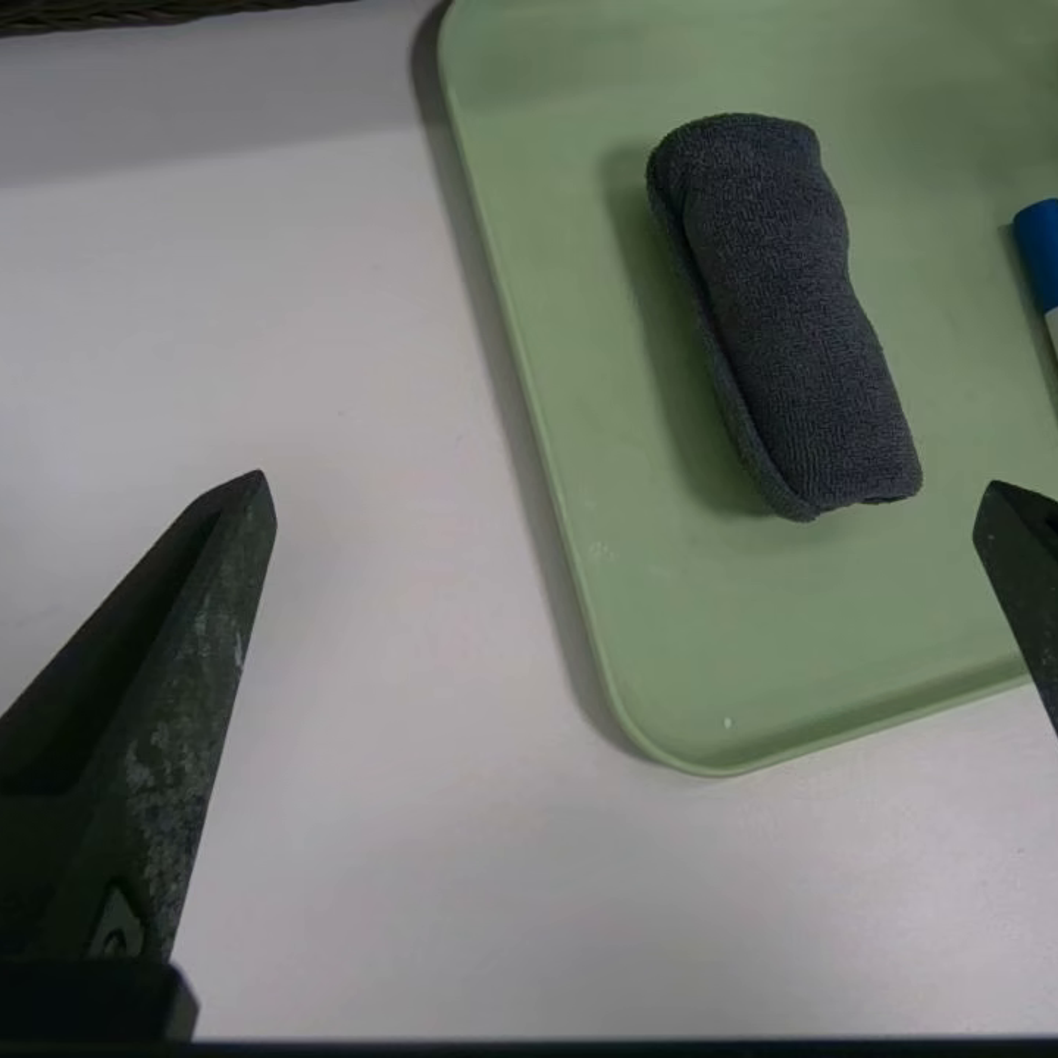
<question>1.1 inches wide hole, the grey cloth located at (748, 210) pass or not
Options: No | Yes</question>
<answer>No</answer>
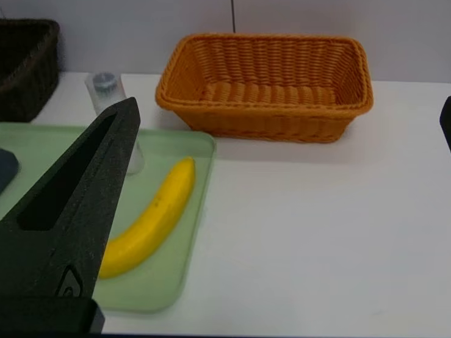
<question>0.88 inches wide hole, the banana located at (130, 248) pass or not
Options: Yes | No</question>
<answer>No</answer>
